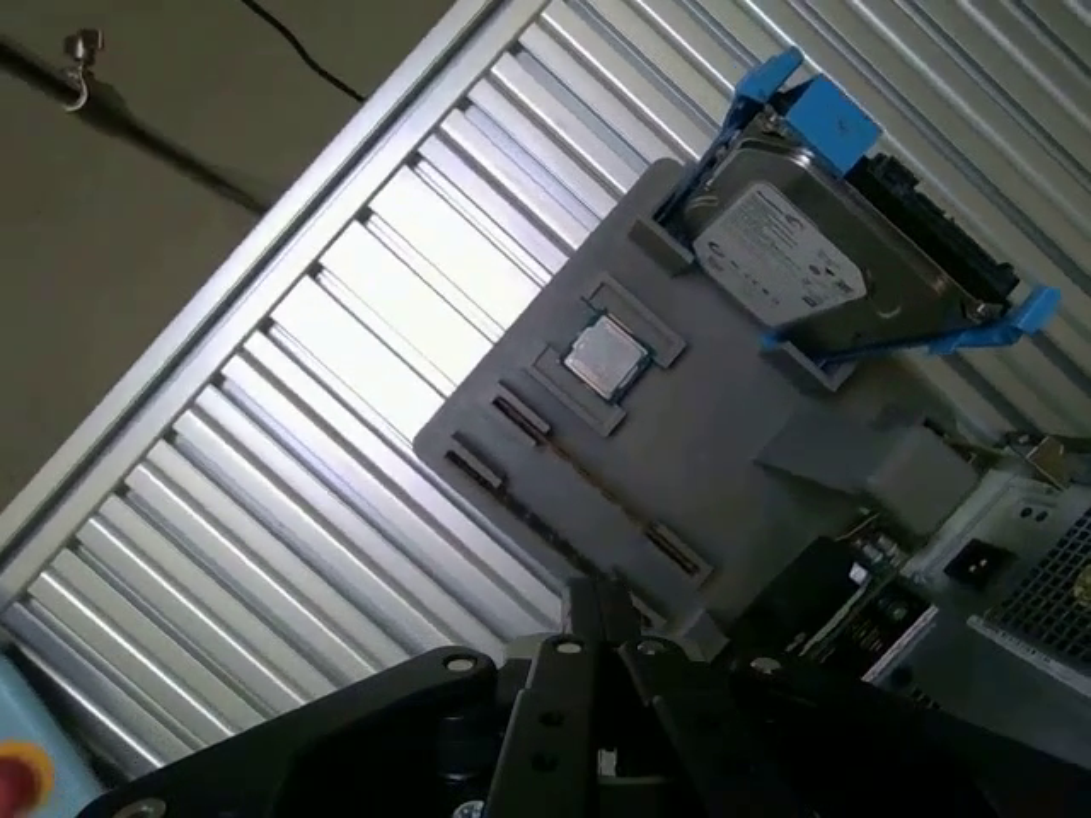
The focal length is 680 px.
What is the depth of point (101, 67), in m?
1.096
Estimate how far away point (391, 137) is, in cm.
35.4
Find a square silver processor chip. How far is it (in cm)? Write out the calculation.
Position in the image: (607, 358)
Endpoints: (580, 334), (631, 379)
Size in pixels = sqrt((631 - 580)^2 + (379 - 334)^2) = 68 px
Actual size: about 3.5 cm
Distance from the camera = focal length * actual size / size in pixels = 680 * 3.5 / 68 = 35.0 cm
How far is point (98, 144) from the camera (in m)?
1.101
